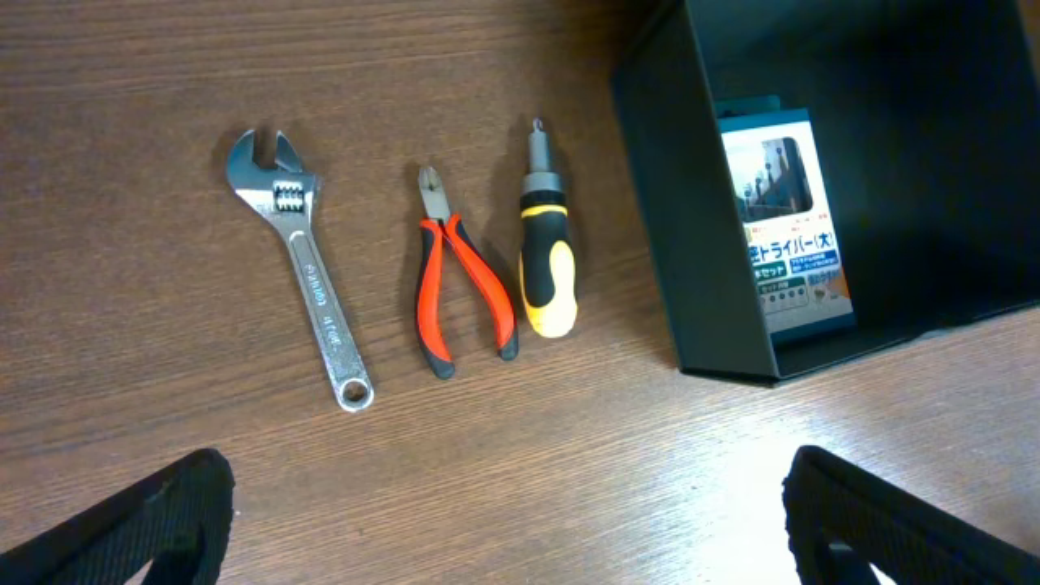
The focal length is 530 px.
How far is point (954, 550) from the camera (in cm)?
6.2
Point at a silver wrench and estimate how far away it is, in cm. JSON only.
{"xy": [277, 189], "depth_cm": 25.9}
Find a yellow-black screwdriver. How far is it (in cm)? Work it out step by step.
Pixel: (546, 254)
Edges: (541, 124), (550, 336)
Size in pixels = √((550 - 541)² + (336 - 124)²) = 212 px
Actual size ≈ 11.8 cm
Distance from the camera = focal length · actual size / size in pixels = 530 · 11.8 / 212 = 29.5 cm
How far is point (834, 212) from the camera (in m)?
0.338
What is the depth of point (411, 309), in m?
0.281
